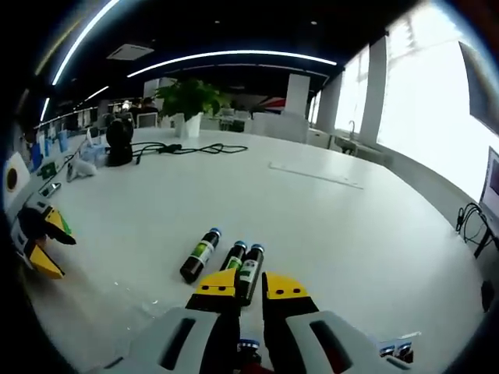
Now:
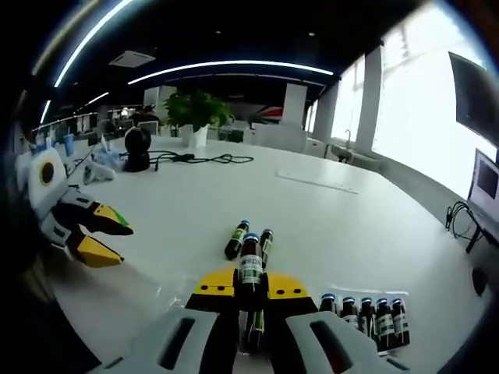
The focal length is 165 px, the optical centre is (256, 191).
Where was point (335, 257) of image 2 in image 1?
[333, 278]
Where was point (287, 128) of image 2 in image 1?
[288, 118]
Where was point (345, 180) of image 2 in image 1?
[347, 173]
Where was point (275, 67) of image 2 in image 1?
[277, 57]
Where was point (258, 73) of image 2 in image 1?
[260, 63]
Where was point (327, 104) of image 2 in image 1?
[330, 95]
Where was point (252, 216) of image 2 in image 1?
[230, 219]
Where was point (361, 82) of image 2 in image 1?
[365, 73]
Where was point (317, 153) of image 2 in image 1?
[320, 143]
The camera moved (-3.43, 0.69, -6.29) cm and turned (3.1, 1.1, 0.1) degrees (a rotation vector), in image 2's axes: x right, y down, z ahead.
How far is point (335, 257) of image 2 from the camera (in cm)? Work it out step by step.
In image 1: (333, 278)
Lens distortion: too large to triangulate
Estimated depth ≈ 21.0 cm
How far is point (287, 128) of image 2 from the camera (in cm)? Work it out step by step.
In image 1: (288, 118)
Lens distortion: too large to triangulate
Estimated depth ≈ 145.3 cm
